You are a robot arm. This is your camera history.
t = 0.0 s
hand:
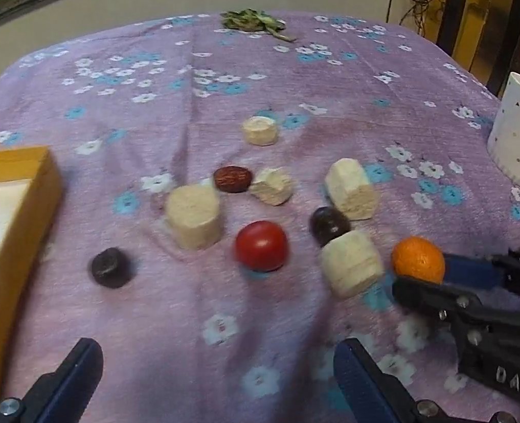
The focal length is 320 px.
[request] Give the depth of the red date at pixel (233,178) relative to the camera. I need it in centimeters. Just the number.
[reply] 21.8
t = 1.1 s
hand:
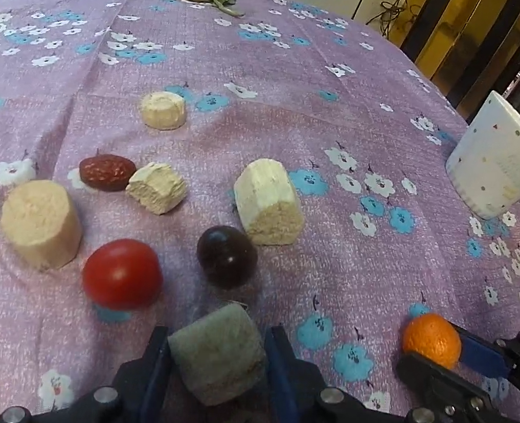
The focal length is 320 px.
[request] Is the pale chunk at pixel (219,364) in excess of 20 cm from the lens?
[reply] No.
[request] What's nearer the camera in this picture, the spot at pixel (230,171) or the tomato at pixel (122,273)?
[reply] tomato at pixel (122,273)
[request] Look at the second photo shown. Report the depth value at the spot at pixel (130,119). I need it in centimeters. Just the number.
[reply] 18.8
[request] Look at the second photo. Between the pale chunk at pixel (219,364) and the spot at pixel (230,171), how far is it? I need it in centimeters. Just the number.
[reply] 11.6
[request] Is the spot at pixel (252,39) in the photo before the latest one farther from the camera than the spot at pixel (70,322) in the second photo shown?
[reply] Yes.
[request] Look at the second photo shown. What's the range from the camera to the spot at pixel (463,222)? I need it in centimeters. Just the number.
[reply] 24.4
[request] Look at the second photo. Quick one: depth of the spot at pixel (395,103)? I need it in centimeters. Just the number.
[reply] 34.1
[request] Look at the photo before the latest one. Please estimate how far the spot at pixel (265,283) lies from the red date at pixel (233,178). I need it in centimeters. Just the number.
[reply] 7.9
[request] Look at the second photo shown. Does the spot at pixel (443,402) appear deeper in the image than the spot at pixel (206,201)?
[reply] No.
